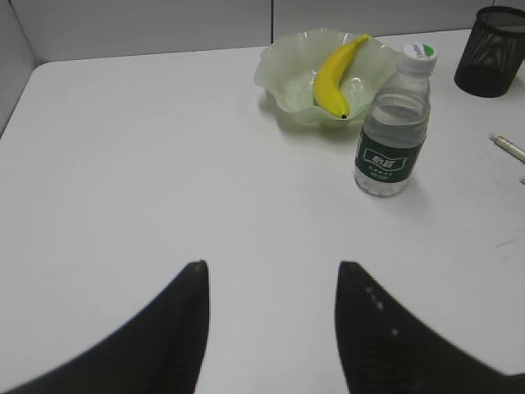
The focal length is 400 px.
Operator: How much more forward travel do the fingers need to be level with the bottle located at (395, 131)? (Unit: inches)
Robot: The bottle located at (395, 131) is 11.3 inches ahead.
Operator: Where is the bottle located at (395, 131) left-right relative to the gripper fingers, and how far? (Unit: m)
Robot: 0.126 metres to the right or so.
